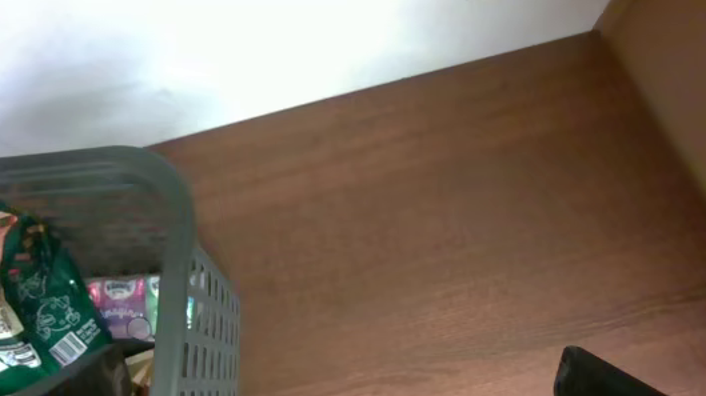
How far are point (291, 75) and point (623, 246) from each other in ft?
1.61

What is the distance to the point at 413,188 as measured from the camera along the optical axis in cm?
60.0

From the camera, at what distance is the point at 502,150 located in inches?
24.20

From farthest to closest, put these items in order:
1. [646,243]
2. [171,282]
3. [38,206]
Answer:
[646,243], [38,206], [171,282]

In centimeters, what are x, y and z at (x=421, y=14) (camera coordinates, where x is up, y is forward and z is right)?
(23.9, 57.0, 8.8)

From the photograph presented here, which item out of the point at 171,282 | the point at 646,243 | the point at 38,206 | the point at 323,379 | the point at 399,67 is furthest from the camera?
the point at 399,67

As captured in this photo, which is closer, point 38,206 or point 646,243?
point 38,206

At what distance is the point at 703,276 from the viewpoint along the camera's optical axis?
1.726ft

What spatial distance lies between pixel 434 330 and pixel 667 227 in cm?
32.7

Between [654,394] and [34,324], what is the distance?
0.49m

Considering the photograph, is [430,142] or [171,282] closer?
[171,282]

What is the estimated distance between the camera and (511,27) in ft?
2.09

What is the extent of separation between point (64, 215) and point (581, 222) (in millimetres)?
584

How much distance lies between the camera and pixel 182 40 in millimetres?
509

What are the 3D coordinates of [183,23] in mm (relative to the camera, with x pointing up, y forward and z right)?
(198, 489, -192)

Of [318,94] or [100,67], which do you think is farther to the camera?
[318,94]

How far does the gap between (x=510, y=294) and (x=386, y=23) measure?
378 mm

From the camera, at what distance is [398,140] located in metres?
0.63

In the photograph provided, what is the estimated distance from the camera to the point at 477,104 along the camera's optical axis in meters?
0.65

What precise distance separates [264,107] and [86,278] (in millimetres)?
335

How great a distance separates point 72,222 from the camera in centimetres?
39.2

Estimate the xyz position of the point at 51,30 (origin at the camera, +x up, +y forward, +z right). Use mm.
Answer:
(178, 452, -319)

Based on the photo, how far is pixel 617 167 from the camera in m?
0.59
